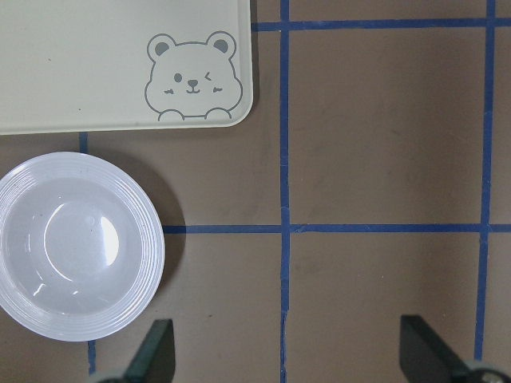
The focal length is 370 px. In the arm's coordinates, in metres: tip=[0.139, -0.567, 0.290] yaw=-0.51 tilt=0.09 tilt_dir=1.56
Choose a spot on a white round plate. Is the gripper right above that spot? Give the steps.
White round plate: at (82, 245)
Going straight down, the gripper lands at: (278, 235)
Offset right in the image ≈ -0.240 m
Offset up in the image ≈ -0.008 m
Image right, in the arm's axes = (cos(yaw), sin(yaw)) = (cos(-0.51), sin(-0.51)) = (0.873, -0.488)
Image up, in the arm's axes = (-sin(yaw), cos(yaw)) = (0.488, 0.873)
Move = offset right × image right + offset up × image up = -0.240 × (0.873, -0.488) + (-0.008) × (0.488, 0.873) = (-0.213, 0.110) m
Goal = tip + move = (0.139, -0.567) + (-0.213, 0.110) = (-0.074, -0.457) m
Length of the move = √((-0.213)² + 0.110²) = 0.240 m
Lined up (within 0.02 m)? 0.240 ≥ 0.02, so no
